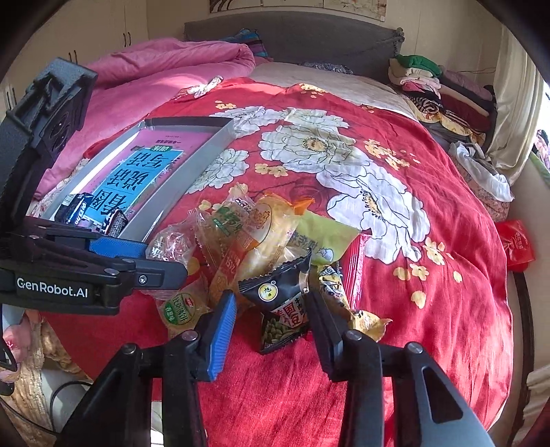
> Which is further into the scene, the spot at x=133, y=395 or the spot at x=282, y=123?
I'd go with the spot at x=282, y=123.
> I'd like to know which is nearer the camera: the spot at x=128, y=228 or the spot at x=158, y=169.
Looks like the spot at x=128, y=228.
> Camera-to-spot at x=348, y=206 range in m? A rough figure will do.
0.21 m from the camera.
